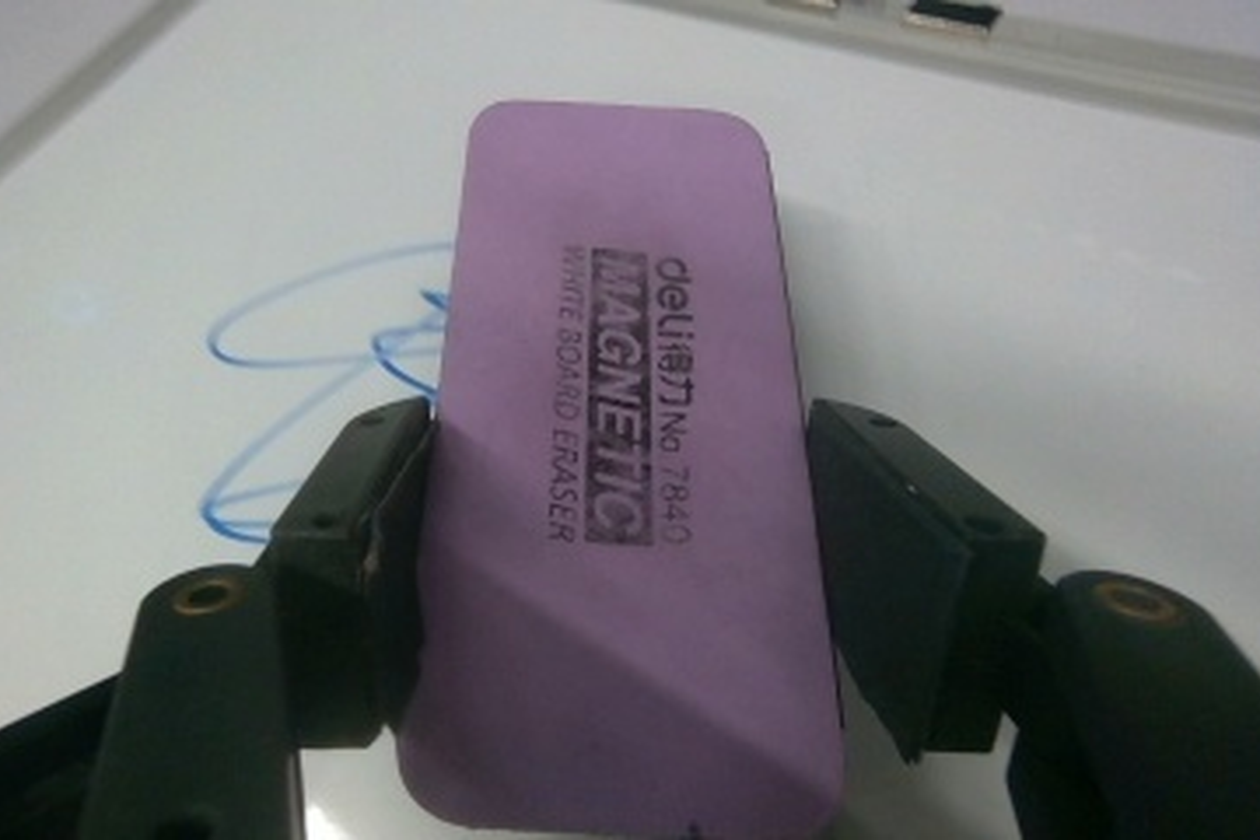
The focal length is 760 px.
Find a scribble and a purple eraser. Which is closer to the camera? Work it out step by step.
Scribble: at (400, 341), depth ≈ 16.6 cm
Purple eraser: at (621, 712), depth ≈ 8.3 cm
Compare the depths: 8.3 < 16.6
Answer: purple eraser
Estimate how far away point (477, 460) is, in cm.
9.5
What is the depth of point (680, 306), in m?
0.106
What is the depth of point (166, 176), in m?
0.220
